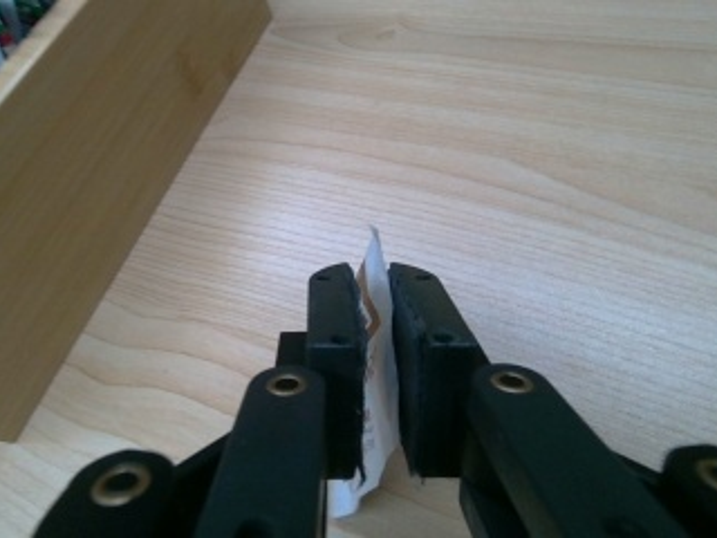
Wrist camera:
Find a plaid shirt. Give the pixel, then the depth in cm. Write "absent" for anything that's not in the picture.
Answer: absent
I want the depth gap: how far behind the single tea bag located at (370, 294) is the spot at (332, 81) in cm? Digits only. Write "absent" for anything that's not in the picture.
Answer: 12.3
